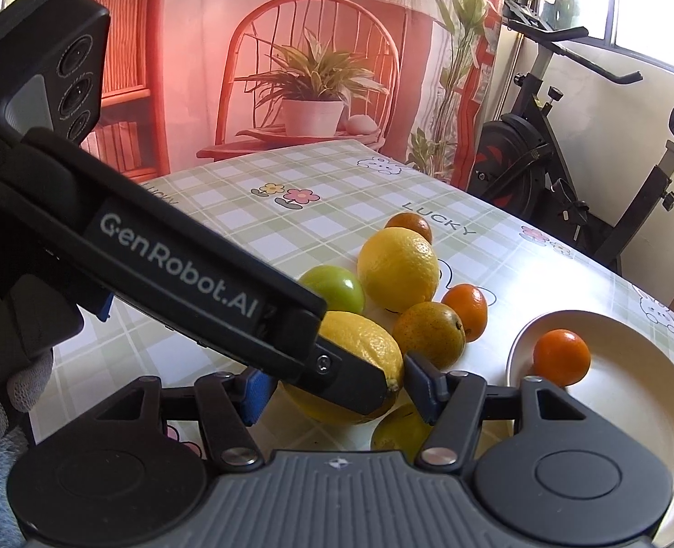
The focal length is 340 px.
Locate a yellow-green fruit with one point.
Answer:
(398,428)

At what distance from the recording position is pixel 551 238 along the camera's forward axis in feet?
1.276

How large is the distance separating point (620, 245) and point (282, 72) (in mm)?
973

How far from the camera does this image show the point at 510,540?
33mm

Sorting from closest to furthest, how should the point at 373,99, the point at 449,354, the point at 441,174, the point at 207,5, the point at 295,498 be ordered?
the point at 295,498, the point at 449,354, the point at 207,5, the point at 373,99, the point at 441,174

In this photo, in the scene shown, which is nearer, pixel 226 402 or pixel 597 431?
pixel 597 431

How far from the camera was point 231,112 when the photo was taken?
0.608m

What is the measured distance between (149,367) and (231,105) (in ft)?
1.919

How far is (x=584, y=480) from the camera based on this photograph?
39mm

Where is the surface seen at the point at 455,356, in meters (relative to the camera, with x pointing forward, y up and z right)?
(0.180, -0.047, 0.067)

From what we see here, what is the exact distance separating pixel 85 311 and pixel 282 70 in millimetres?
597

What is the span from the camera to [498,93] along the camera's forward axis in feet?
3.959

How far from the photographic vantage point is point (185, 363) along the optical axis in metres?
0.184

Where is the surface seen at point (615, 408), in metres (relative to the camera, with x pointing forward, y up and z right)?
(0.165, -0.095, 0.196)

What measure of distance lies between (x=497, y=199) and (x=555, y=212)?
0.866ft

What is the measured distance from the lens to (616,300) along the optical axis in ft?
0.923

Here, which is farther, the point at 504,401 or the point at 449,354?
the point at 449,354

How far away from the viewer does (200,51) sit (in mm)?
502
